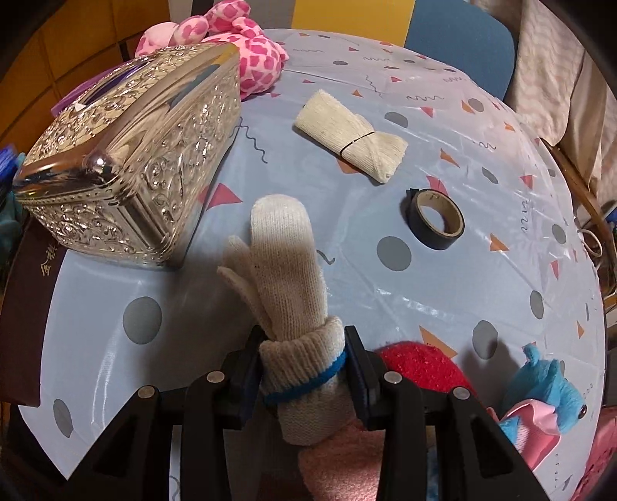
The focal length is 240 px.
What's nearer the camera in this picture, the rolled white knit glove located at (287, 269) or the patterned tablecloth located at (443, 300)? The rolled white knit glove.
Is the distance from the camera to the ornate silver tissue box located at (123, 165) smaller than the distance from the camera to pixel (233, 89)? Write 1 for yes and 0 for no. 1
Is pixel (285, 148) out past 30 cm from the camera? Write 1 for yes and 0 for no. 0
